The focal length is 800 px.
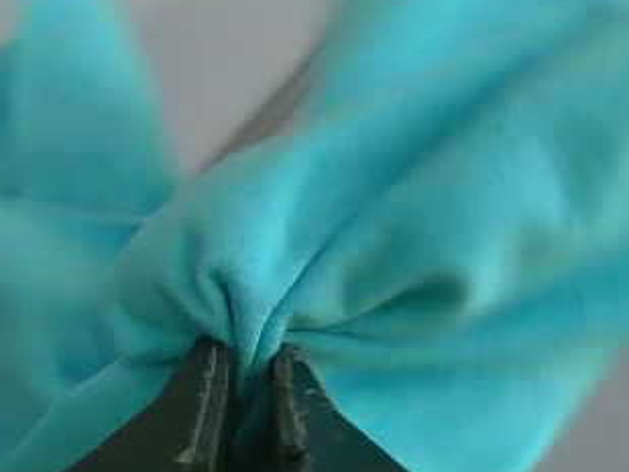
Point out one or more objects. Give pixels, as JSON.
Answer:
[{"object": "cloth", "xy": [426, 171]}]

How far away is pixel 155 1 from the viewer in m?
0.796

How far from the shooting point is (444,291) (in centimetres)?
15.4

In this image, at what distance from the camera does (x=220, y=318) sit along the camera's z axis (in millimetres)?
128

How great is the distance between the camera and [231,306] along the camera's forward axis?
0.130m

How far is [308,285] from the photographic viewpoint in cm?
13.8

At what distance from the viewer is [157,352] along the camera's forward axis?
0.138m

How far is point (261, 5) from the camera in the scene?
2.949 ft
